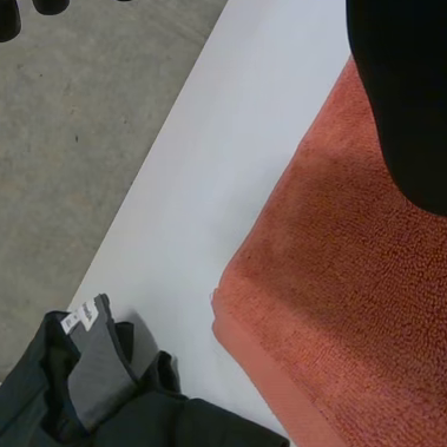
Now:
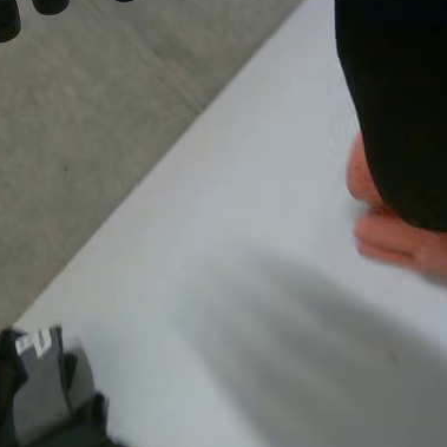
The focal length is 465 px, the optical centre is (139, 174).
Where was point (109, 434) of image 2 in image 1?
[183, 391]
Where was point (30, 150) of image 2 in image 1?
[34, 128]
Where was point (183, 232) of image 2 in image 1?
[215, 162]
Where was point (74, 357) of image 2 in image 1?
[130, 325]
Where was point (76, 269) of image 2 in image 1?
[114, 240]
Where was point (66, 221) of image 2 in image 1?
[92, 193]
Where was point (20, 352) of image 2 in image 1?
[68, 330]
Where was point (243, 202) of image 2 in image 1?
[273, 105]
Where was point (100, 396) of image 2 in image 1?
[165, 355]
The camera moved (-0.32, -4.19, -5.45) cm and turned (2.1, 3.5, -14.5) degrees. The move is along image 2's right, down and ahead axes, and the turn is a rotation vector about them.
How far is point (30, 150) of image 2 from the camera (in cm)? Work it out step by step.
Match in image 1: (34, 128)
Lens distortion: small
Without the rotation = (34, 128) rotated by (-2.1, -3.5, 14.5) degrees = (17, 116)
Disparity in y = 116 - 150 = -34 px
Pixels from centre = 116 - 174 = -58 px
Depth = (focal length * move down - pixels from centre * move ahead) / disparity = (465 * (-4.19) - (-58) * (-5.45)) / (-34) = (-1948.35 - 316.1) / (-34) = -2264.45 / (-34) = 66.6 cm
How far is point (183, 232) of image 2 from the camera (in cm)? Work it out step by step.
Match in image 1: (215, 162)
Lens distortion: small
Without the rotation = (215, 162) rotated by (-2.1, -3.5, 14.5) degrees = (185, 195)
Disparity in y = 195 - 232 = -37 px
Pixels from centre = 195 - 174 = 21 px
Depth = (focal length * move down - pixels from centre * move ahead) / disparity = (465 * (-4.19) - 21 * (-5.45)) / (-37) = (-1948.35 - (-114.45)) / (-37) = -1833.9 / (-37) = 49.6 cm
